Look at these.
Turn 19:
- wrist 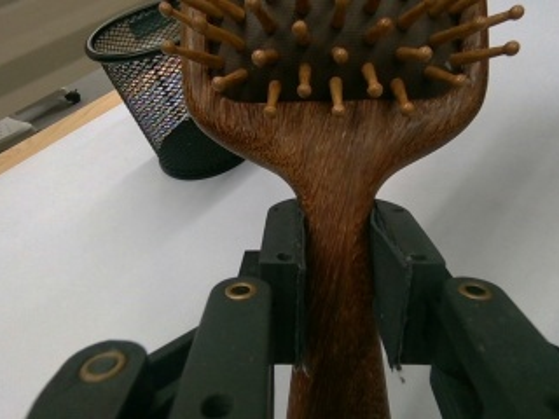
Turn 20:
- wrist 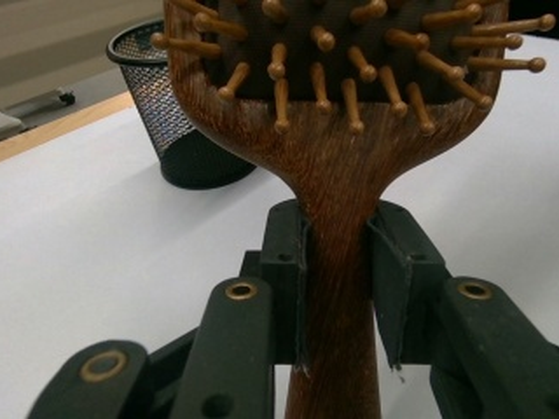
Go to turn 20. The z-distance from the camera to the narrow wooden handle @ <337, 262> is 0.083m.
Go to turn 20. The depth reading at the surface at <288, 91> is 0.079m.
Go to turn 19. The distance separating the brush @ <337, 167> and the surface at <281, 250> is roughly 0.023m.
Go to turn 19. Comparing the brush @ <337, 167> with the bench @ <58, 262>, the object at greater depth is the bench.
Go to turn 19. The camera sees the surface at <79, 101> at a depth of 1.926m.
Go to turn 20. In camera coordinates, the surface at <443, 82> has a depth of 0.080m.
